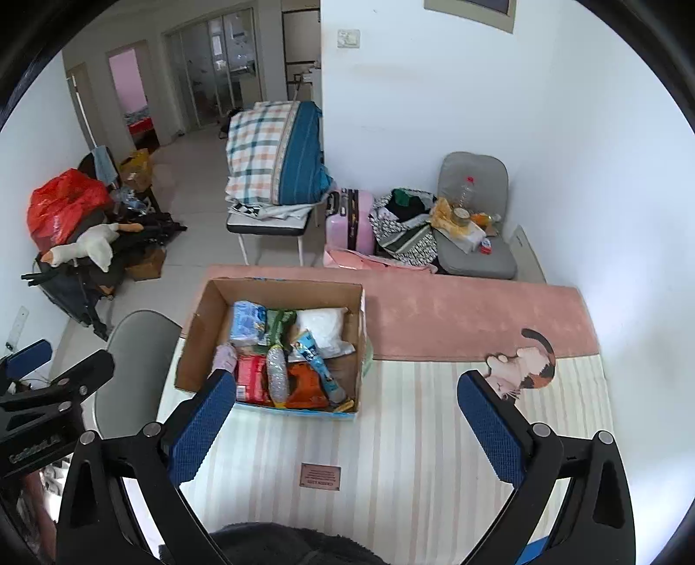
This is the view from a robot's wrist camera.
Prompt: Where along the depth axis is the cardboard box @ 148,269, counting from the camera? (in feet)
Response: The depth of the cardboard box @ 148,269 is 5 feet.

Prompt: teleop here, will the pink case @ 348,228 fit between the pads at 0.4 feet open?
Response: no

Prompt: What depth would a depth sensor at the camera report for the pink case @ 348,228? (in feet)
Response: The camera's distance to the pink case @ 348,228 comes out to 4 feet.

